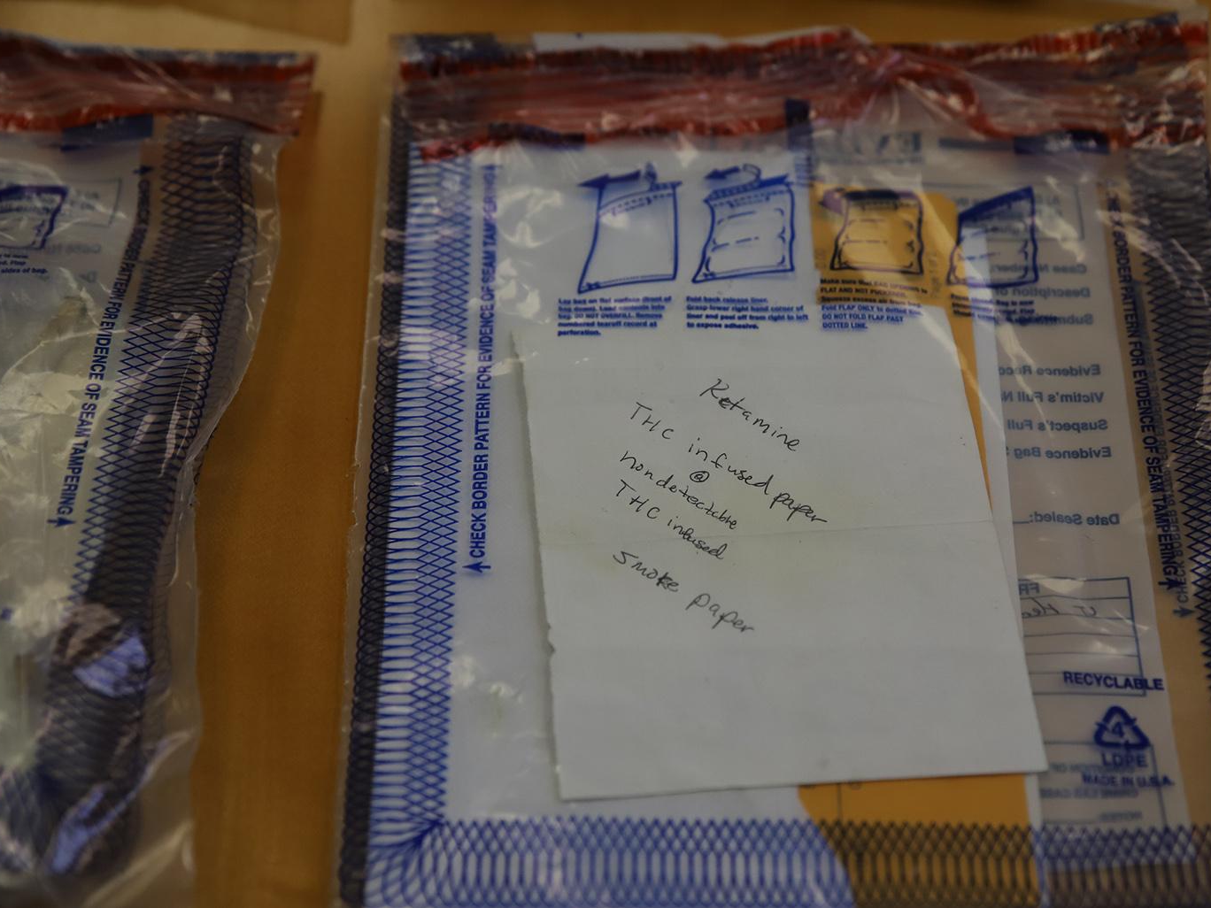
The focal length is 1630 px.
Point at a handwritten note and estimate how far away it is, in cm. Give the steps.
Pixel: (769, 563)
Edge pixels: (518, 344), (1031, 771)
Size in pixels = sqrt((1031 - 518)**2 + (771 - 344)**2) = 667 px
True size ~ 19.0 cm
Depth = focal length * true size / size in pixels = 1630 * 19.0 / 667 = 46.4 cm
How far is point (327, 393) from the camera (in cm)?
49.7
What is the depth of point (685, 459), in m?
0.476
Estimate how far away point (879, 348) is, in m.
0.494
